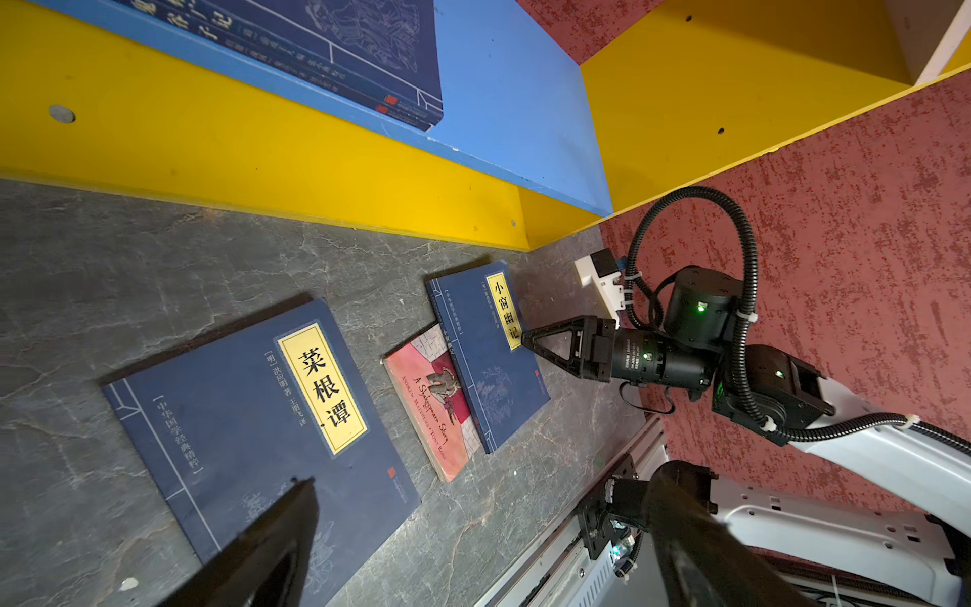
If this photo were printed on thin paper and held up to a light, would the pink book near (420, 365) look to the left or right of the navy book near (251, 414) when seen from the back? left
In a frame centered on the pink book near (420, 365) with image x pointing right, is the x coordinate of the navy book near (251, 414) positive or negative? negative
